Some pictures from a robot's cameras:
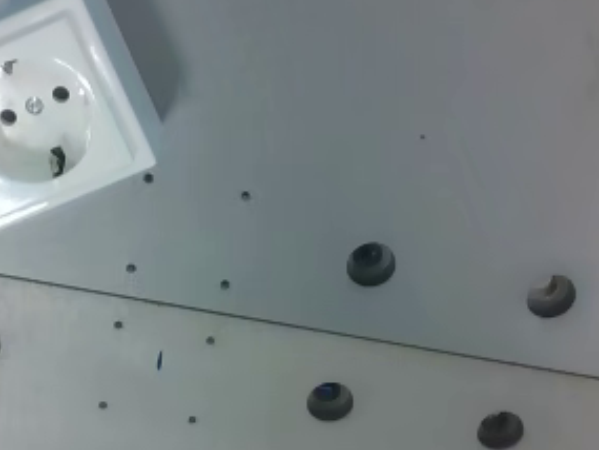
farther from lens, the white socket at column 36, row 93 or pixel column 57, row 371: Pixel column 57, row 371.
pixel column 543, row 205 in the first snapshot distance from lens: 0.484 meters.
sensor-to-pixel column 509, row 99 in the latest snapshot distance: 0.466 meters.
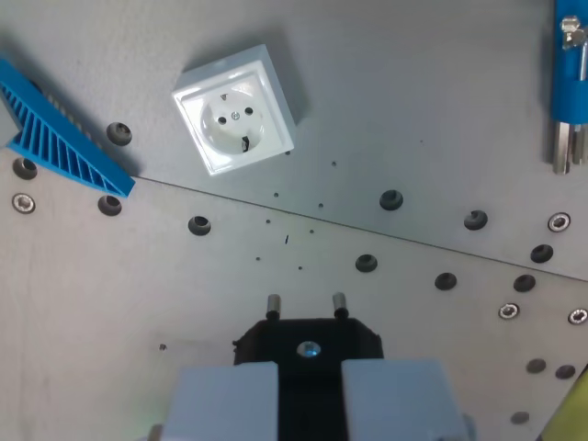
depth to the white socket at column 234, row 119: 0.372 meters.
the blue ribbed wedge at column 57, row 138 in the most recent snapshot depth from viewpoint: 0.387 meters.
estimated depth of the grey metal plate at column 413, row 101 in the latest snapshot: 0.399 meters.
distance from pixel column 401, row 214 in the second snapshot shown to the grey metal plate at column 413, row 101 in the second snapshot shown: 0.090 meters.
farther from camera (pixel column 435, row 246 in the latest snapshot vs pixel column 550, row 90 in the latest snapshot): Pixel column 435, row 246 in the latest snapshot.
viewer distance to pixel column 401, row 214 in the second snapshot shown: 0.443 meters.
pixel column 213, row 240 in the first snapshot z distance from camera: 0.475 meters.
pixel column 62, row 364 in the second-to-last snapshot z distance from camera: 0.490 meters.
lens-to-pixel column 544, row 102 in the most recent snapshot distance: 0.401 meters.
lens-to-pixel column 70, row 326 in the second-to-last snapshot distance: 0.484 meters.
